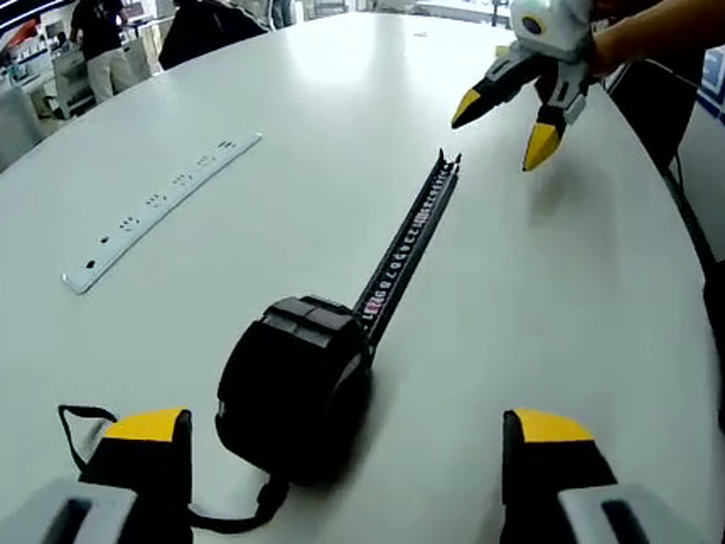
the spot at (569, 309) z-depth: 23.8 centimeters.
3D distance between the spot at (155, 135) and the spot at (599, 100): 91.9 centimeters.
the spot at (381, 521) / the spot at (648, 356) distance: 22.3 centimeters.
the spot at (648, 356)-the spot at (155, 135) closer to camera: The spot at (648, 356).
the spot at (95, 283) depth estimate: 25.2 centimeters.
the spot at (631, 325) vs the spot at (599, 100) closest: The spot at (631, 325).
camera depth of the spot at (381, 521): 15.0 centimeters.
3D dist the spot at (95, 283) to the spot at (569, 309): 39.6 centimeters.
